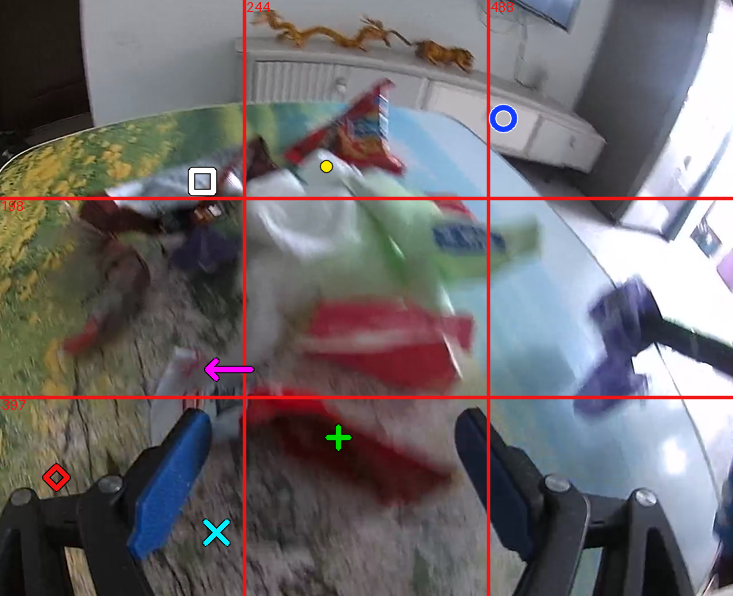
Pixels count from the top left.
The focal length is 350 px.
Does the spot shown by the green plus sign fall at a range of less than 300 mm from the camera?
yes

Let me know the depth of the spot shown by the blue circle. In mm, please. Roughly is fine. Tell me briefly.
About 1245 mm from the camera.

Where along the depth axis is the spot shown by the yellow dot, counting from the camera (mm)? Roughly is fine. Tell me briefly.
Close to 171 mm.

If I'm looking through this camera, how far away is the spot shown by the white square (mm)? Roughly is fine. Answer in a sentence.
I'd say 137 mm.

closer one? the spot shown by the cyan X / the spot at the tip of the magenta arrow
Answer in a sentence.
The spot shown by the cyan X is nearer the lens.

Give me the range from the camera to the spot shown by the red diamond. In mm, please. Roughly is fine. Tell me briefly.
88 mm or so.

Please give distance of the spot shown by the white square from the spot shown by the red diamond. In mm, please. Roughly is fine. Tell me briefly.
Best guess: 148 mm.

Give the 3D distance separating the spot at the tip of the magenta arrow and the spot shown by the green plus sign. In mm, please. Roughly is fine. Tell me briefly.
Just about 65 mm.

